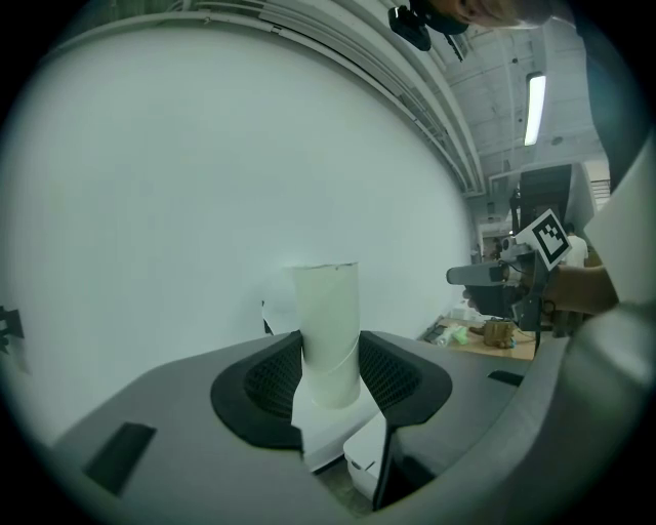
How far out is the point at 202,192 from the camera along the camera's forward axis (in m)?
0.320

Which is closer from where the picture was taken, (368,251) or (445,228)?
(368,251)

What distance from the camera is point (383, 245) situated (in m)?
0.722

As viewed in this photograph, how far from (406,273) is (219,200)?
3.002ft

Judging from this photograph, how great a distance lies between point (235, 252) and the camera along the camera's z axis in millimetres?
372

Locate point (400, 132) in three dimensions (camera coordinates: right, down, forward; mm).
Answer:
(602, -1072, 991)

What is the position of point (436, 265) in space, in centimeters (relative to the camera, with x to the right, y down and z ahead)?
(90.2, 2.8, 113.3)

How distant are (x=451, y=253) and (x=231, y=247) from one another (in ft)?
6.406

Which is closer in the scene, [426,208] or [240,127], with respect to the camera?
[240,127]

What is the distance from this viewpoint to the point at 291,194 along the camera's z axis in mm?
469

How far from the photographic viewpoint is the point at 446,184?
5.356 ft

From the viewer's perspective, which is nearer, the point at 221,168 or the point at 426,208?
the point at 221,168

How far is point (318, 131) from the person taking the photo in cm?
53.8

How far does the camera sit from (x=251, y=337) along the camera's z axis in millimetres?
380

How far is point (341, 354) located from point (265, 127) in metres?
0.657

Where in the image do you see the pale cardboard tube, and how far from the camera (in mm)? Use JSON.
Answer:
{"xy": [328, 309], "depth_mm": 92}

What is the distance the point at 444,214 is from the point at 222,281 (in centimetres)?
192.2

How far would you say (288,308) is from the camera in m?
0.444
